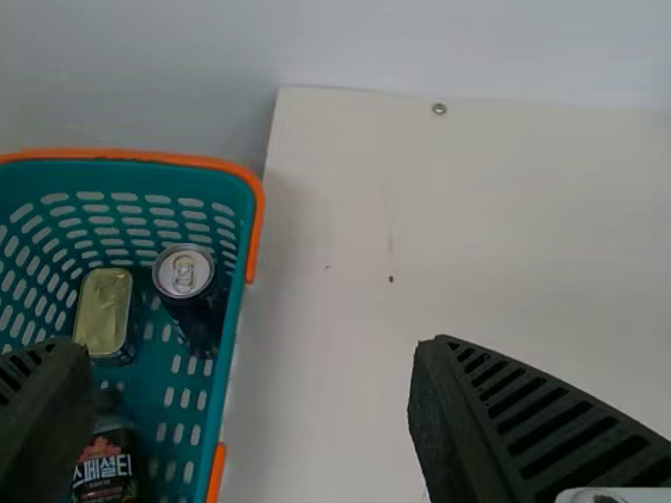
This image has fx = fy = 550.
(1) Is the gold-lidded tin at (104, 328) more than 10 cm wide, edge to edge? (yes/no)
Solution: no
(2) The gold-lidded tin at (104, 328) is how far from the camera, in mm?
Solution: Approximately 568 mm.
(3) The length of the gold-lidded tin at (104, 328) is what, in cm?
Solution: Looks like 10.5 cm.
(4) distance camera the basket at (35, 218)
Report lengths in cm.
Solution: Around 54.0 cm.
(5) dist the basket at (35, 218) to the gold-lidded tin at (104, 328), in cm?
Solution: Somewhere around 12.8 cm.
